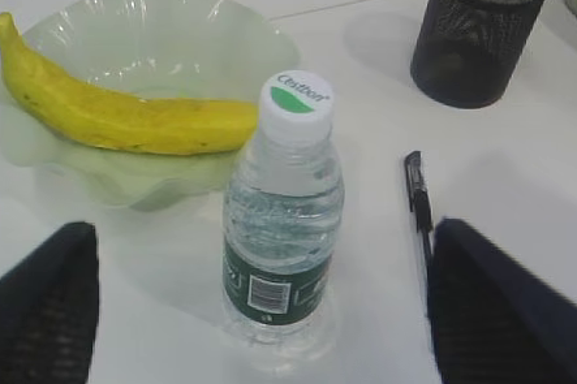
Query: If something were placed exactly halfway between the bottle near [284, 193] and the banana near [99, 117], would it appear to the left of the bottle near [284, 193]?
[1] yes
[2] no
Result: [1] yes
Query: To push the bottle near [284, 193] toward the banana near [99, 117], should I put my hand on the left or right side of the bottle near [284, 193], as seen from the camera?
[1] left
[2] right
Result: [2] right
Query: If the banana near [99, 117] were moved to exactly where the bottle near [284, 193] is, would it look smaller in the photo?
[1] yes
[2] no
Result: [2] no
Query: A laser rangefinder at the camera fires one pulse that strikes both the bottle near [284, 193] and the banana near [99, 117]. Does the reflection off the bottle near [284, 193] come back earlier?
[1] yes
[2] no
Result: [1] yes
